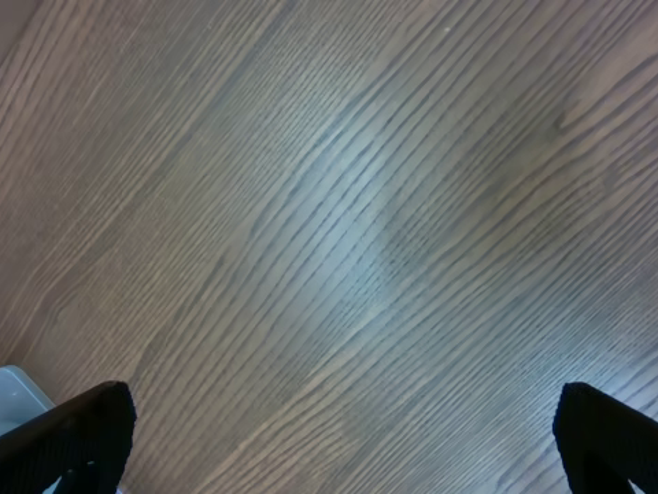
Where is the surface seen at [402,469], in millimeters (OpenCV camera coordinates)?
(61, 183, 364)

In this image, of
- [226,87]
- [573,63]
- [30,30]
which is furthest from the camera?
[30,30]

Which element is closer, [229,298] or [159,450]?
[229,298]

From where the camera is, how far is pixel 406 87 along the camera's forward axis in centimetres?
31.8

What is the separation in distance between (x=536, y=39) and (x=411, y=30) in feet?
0.277

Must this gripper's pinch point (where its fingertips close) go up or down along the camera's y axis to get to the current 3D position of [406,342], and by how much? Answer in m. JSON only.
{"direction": "down", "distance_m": 0.040}

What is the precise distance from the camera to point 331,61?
1.070ft

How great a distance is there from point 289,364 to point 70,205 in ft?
0.772

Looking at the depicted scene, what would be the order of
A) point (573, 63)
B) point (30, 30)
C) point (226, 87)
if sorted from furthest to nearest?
point (30, 30) → point (226, 87) → point (573, 63)

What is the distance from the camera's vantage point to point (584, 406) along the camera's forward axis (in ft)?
0.274

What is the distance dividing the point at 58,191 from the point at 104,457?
370 millimetres

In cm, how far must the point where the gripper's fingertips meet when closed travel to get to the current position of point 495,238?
26.0

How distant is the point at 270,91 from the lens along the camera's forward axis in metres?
0.339

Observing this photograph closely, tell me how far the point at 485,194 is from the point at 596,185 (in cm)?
7.4

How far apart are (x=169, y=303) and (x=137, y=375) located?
7.8 cm

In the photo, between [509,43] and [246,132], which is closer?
[509,43]

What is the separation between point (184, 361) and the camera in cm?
39.1

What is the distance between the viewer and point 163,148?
14.32 inches

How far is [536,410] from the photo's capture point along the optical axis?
334 millimetres

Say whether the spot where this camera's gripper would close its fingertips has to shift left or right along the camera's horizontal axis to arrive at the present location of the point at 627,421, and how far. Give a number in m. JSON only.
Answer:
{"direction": "right", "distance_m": 0.048}

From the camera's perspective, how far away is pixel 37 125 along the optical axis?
1.261 ft

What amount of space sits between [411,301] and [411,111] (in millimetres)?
141

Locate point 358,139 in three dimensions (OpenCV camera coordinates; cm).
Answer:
(2.2, -8.0, 33.1)

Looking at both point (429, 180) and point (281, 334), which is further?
point (281, 334)

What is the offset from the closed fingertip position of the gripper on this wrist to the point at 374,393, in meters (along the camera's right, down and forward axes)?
(0.036, 0.083, 0.264)

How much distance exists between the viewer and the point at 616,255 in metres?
0.307

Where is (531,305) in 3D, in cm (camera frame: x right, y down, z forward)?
(14.9, 4.3, 32.3)
